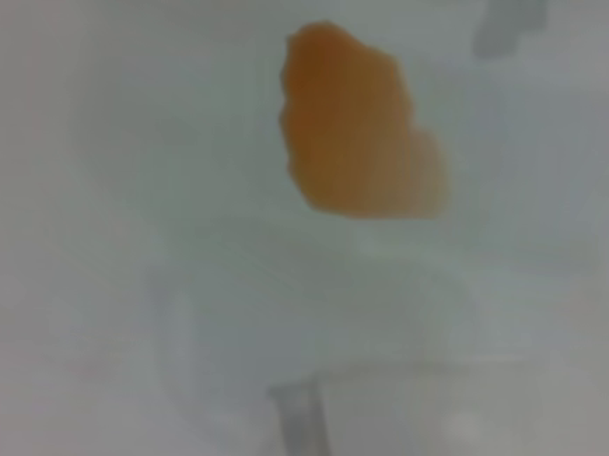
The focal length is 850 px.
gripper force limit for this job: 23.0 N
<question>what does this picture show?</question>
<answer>a blurry close view of an orange-brown, uneven shape against a pale, whitish background.</answer>
<question>Give me the depth of the point at pixel column 353, row 143. Use millimetres.</question>
<answer>341 mm</answer>
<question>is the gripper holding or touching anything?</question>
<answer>can't tell, it's too blurry</answer>
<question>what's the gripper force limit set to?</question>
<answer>23.0 N</answer>
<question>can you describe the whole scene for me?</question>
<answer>it's a blurry, hazy view of a pale grey-white surface with an irregular orange-brown patch in the upper middle. there are faint curved outlines below it, a greyish shape at the bottom and another grey smudge near the top right. it's hard to tell what most of these things are.</answer>
